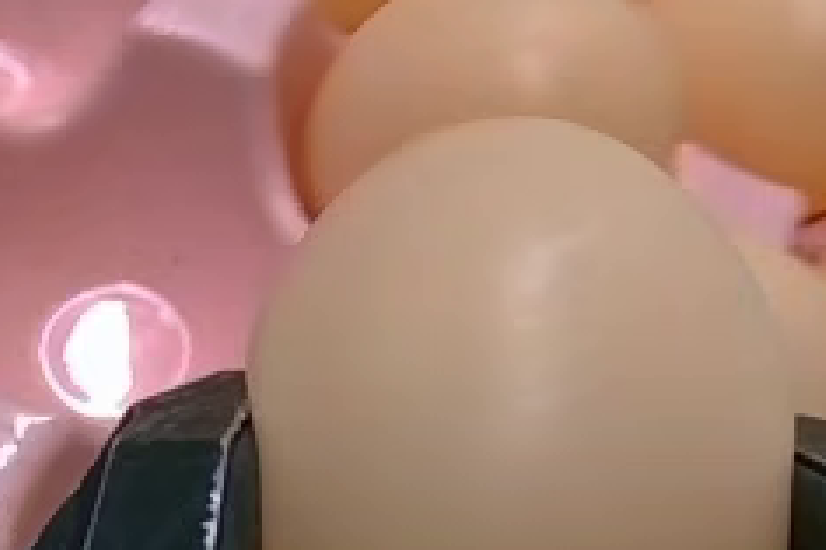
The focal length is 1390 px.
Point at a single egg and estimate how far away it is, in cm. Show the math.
Position in the image: (516, 474)
Edges: (264, 508), (788, 475)
Apparent span = √((788 - 264)² + (508 - 475)²) = 525 px
Actual span ≈ 3.1 cm
Depth = focal length · actual span / apparent span = 1390 · 3.1 / 525 = 8.2 cm
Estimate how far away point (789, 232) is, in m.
0.17
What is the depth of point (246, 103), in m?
0.17
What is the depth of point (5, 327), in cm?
15.9
